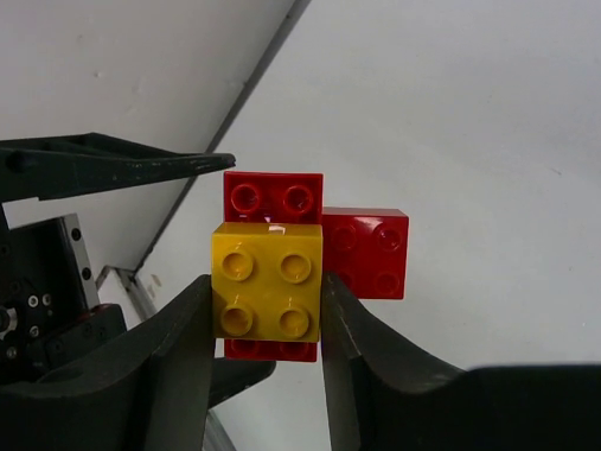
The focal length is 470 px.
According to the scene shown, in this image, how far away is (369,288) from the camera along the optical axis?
0.17 meters

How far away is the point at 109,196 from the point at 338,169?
0.39 meters

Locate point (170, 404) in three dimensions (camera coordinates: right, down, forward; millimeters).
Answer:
(-24, 33, 85)

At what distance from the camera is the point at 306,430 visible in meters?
0.47

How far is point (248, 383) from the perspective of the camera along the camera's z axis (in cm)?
20.8

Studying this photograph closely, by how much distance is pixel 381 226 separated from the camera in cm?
16.1

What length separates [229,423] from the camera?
1.749 feet

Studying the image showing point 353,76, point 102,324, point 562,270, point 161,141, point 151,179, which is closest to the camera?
point 151,179

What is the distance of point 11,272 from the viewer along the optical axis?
0.18 metres

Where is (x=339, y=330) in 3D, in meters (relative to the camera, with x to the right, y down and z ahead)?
(0.008, 0.022, 0.098)

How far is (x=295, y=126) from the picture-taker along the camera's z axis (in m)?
0.58

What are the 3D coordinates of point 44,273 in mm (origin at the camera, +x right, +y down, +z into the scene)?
(-120, 23, 215)

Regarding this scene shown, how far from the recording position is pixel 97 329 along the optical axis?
0.730ft

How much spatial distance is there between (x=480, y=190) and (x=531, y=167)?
0.147 ft

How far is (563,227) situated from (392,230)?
0.28m

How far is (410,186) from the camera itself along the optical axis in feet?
1.53

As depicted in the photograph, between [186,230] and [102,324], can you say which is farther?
[186,230]

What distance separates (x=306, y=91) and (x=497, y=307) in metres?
0.34

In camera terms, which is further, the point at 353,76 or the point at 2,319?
the point at 353,76

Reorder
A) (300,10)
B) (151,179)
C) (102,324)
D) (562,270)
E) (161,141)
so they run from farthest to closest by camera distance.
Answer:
1. (161,141)
2. (300,10)
3. (562,270)
4. (102,324)
5. (151,179)

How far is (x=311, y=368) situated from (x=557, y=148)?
0.31m
